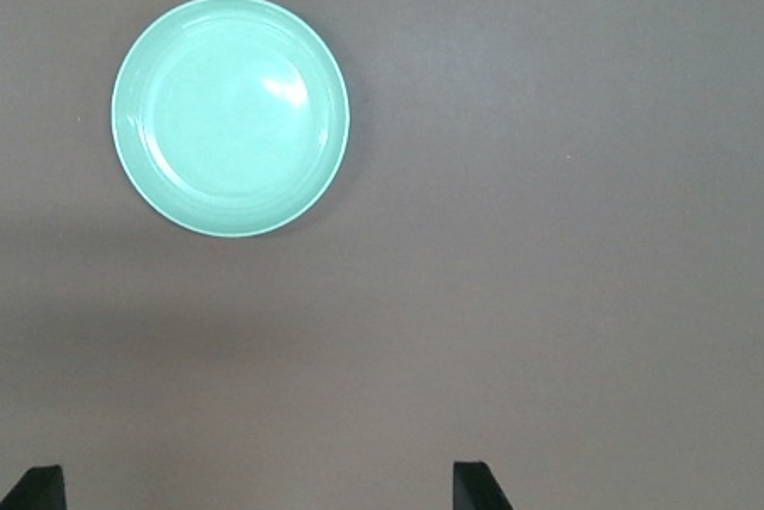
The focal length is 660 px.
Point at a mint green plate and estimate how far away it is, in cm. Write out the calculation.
Pixel: (228, 89)
Edge pixels: (112, 115), (348, 115)
Size in pixels = 348 - 112 = 236 px
True size: about 19.7 cm
Depth = focal length * true size / size in pixels = 660 * 19.7 / 236 = 55.1 cm
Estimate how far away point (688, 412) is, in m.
0.597
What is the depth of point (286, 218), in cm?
55.7
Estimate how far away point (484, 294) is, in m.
0.585
